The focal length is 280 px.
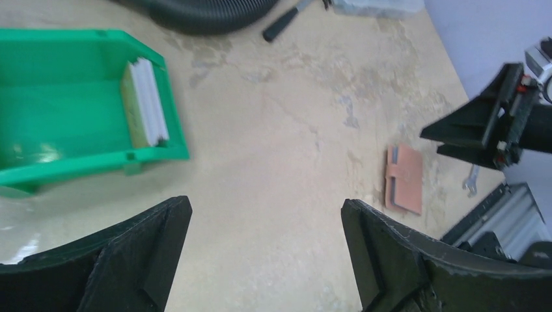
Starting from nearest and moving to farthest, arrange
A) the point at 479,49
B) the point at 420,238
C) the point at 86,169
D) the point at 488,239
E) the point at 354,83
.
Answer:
the point at 420,238, the point at 86,169, the point at 354,83, the point at 488,239, the point at 479,49

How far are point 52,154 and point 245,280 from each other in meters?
0.24

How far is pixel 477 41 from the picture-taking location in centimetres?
60.8

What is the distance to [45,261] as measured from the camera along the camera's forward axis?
6.7 cm

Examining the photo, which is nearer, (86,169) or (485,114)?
(86,169)

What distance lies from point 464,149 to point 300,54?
28.6cm

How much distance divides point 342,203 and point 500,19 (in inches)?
20.68

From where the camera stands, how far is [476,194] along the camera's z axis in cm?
55.5

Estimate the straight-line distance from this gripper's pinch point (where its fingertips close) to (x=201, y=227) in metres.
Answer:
0.19

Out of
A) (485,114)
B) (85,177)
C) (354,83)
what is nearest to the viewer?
(85,177)

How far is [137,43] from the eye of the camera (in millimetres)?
265

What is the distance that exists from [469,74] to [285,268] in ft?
2.03

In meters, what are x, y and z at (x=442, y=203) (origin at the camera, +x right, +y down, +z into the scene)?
(0.295, 0.082, 0.504)

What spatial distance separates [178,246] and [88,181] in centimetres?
20.6

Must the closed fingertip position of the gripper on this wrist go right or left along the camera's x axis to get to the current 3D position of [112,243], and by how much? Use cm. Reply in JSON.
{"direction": "left", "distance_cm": 4.3}

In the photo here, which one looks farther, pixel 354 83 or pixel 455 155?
pixel 354 83

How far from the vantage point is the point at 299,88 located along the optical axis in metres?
0.42

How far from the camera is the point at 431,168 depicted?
0.51 metres

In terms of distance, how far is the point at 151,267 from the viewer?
10.4 centimetres

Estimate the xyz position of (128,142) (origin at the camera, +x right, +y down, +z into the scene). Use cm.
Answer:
(-16.4, -1.7, 30.1)

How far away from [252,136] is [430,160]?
1.148 ft

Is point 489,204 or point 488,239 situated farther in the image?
point 489,204

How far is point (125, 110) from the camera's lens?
0.987 feet

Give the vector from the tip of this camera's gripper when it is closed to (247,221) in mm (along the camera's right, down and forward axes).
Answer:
(-33, 52, 192)

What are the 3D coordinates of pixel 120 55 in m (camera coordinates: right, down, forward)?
(-0.155, -0.100, 0.268)

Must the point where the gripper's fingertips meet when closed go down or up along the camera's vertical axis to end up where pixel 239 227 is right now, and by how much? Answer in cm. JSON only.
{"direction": "down", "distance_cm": 5.9}

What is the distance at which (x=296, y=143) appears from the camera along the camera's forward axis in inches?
15.59
